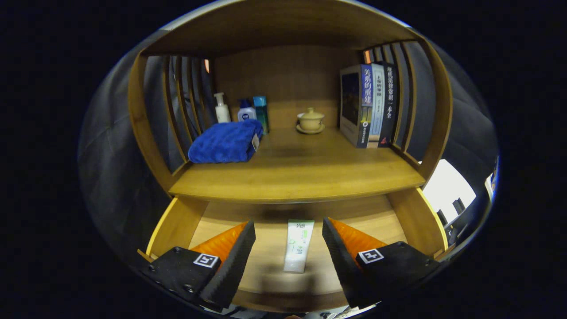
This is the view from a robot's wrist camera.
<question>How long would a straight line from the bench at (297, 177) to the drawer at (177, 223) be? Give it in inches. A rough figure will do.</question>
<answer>About 12in.</answer>
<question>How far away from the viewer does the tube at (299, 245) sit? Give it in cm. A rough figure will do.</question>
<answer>About 25cm.</answer>
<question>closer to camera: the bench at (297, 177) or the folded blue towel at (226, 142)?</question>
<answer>The bench.</answer>
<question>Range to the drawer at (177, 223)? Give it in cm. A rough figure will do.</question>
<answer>About 23cm.</answer>
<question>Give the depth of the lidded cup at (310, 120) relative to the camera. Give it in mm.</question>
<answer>About 416mm.</answer>
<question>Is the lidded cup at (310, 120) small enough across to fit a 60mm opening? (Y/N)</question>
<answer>N.</answer>
